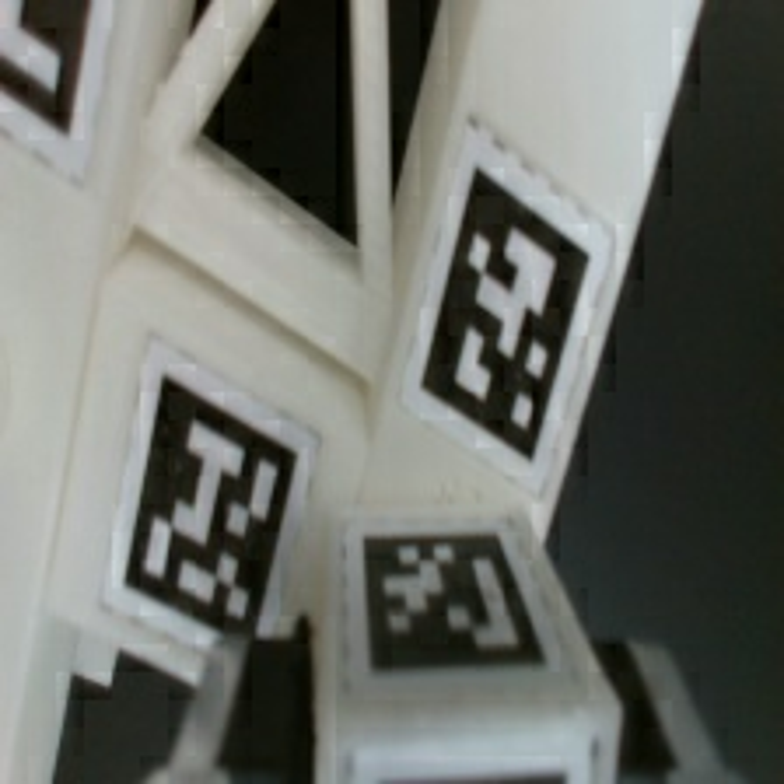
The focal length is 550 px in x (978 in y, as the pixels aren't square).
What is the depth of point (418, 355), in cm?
7.9
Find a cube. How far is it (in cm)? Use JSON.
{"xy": [456, 652], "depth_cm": 5.8}
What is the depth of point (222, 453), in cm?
7.7
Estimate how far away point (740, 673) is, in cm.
16.1
